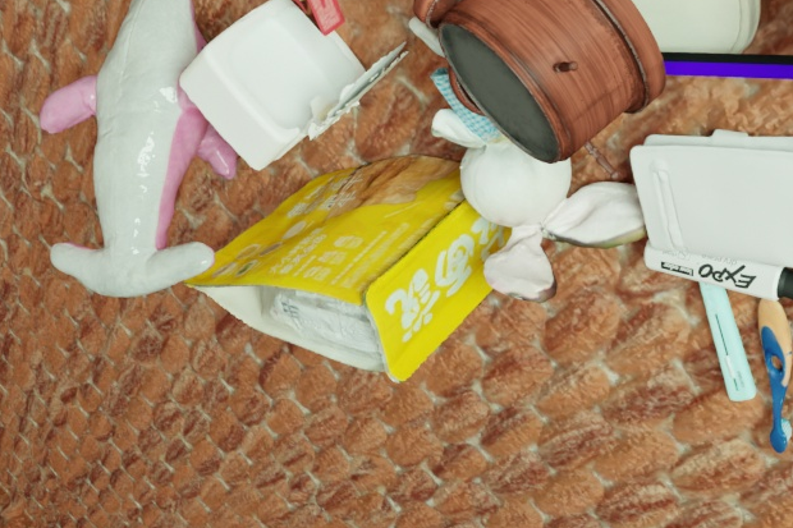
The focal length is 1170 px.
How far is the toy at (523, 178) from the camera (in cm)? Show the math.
Opposite edges: (436, 113), (643, 236)
Physical span ~ 15.9 cm
Span in the image = sqrt((643 - 436)**2 + (236 - 113)**2) = 241 px
Distance = focal length * physical span / span in the image = 1170 * 15.9 / 241 = 77.2 cm
